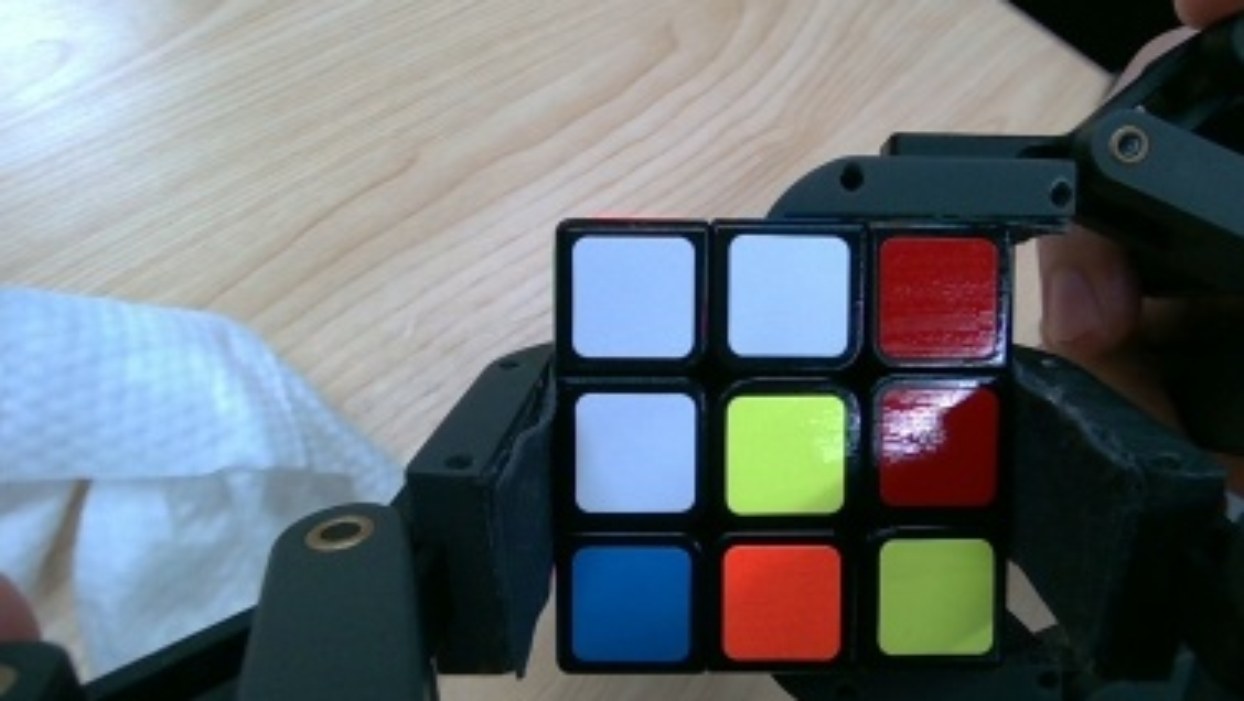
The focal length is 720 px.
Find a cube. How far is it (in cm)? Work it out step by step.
Pixel: (785, 451)
Edge pixels: (726, 454), (845, 454)
Size in pixels = 845 - 726 = 119 px
Actual size ≈ 1.5 cm
Depth = focal length × actual size / size in pixels = 720 × 1.5 / 119 = 9.1 cm
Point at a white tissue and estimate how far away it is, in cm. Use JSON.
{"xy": [150, 464], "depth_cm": 13.8}
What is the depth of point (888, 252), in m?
0.087
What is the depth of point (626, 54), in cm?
28.7
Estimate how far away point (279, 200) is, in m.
0.210
